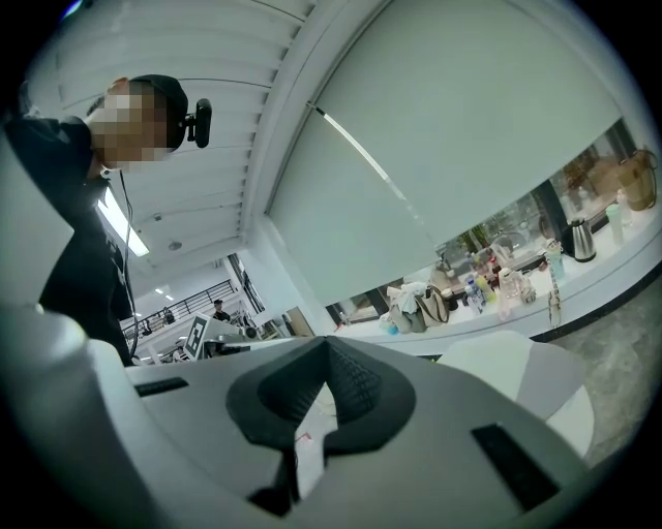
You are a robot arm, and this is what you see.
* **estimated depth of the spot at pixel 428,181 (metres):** 0.85
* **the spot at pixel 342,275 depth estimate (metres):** 1.75
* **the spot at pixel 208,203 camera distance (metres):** 1.88
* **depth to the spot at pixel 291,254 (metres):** 2.36
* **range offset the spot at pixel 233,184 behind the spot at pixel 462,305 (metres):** 0.93
